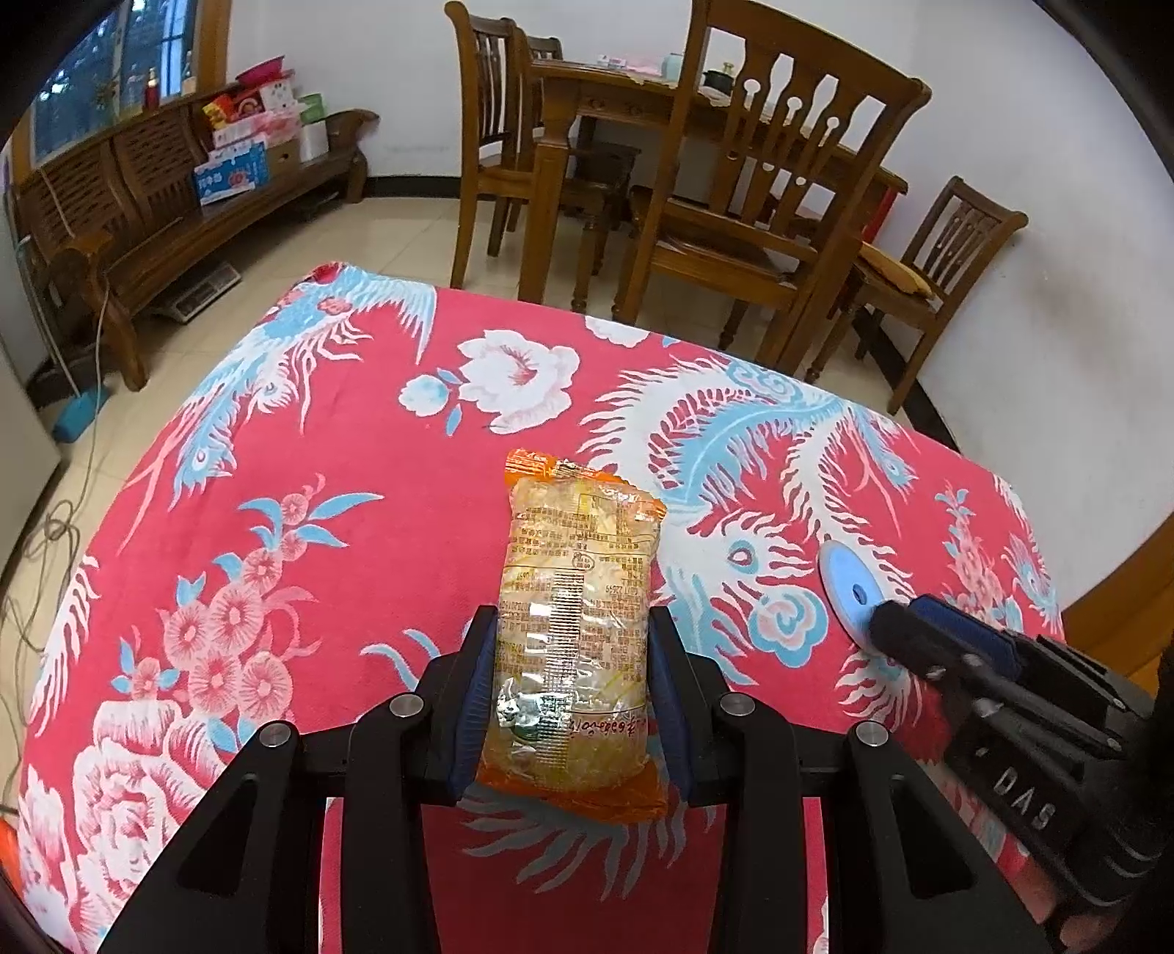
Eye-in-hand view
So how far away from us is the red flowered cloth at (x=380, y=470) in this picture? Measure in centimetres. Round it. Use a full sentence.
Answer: Measured from the camera, the red flowered cloth at (x=380, y=470) is 16 centimetres away.
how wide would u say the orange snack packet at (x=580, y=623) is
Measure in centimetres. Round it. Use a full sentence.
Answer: Width-wise, the orange snack packet at (x=580, y=623) comes in at 4 centimetres.
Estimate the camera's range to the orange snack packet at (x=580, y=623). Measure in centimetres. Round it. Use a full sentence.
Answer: From the lens, the orange snack packet at (x=580, y=623) is about 11 centimetres away.
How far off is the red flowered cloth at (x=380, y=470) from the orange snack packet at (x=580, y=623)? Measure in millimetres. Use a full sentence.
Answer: The 3D distance between the orange snack packet at (x=580, y=623) and the red flowered cloth at (x=380, y=470) comes to 99 millimetres.
